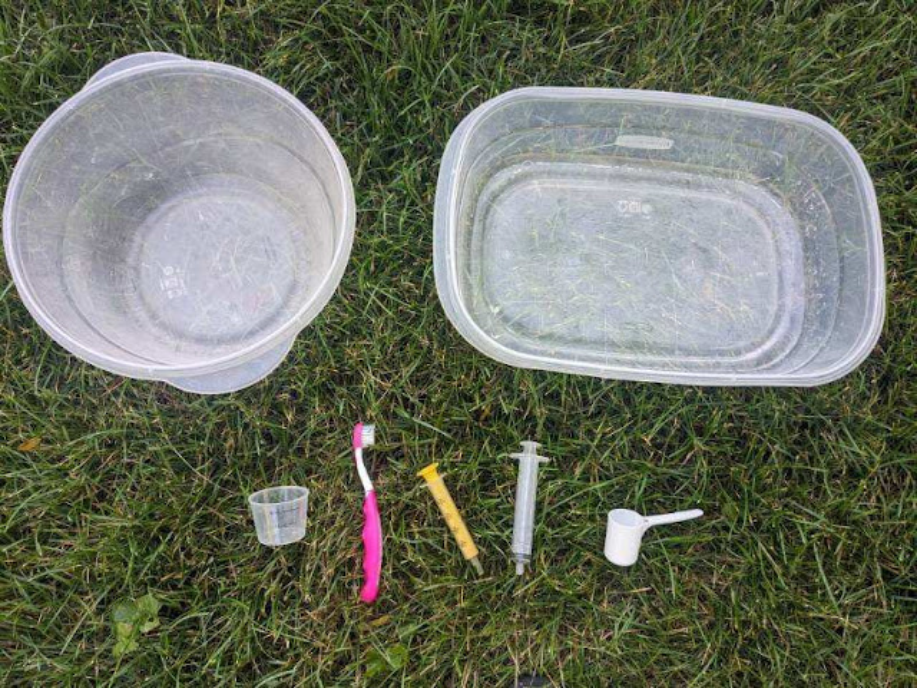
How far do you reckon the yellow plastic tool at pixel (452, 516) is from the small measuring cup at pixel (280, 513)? Roughly 14.8 centimetres.
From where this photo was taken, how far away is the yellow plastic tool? Estimated at 89.9 centimetres.
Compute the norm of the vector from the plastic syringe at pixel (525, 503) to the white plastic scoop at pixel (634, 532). Around 9.6 centimetres, point to point.
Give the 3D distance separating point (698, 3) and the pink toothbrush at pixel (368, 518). Approximately 54.7 centimetres.
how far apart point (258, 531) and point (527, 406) About 25.7 centimetres.
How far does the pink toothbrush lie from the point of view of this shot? Depth: 89.1 centimetres.
